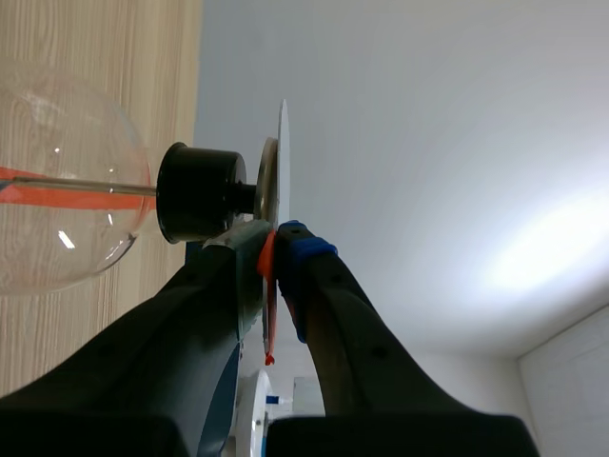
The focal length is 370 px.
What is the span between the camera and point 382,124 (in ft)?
3.817

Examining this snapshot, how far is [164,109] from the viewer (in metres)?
0.408

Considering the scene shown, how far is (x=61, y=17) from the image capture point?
0.765 ft

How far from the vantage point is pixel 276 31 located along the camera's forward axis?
960 millimetres

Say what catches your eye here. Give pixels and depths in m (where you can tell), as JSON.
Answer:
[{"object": "thin orange-red strip", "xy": [270, 314]}, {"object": "stopper", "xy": [200, 194], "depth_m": 0.127}, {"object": "disc", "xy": [282, 151]}]

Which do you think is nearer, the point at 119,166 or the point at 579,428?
the point at 119,166

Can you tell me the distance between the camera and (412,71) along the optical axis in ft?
3.366

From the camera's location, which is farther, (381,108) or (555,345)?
(555,345)

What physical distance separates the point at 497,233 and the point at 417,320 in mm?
854

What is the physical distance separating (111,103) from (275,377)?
256.4 centimetres

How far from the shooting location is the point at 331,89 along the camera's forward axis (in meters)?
1.079

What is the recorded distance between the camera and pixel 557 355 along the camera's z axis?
222.0 cm

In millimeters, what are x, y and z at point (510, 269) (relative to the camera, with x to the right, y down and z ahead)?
(941, 208, 1739)

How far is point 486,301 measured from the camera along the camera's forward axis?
197.6 cm

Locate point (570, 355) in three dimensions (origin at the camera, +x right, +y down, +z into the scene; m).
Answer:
(1.501, 0.750, 2.121)

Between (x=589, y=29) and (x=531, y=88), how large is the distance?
0.175m

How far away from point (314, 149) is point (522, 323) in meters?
1.721

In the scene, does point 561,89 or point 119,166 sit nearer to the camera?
point 119,166
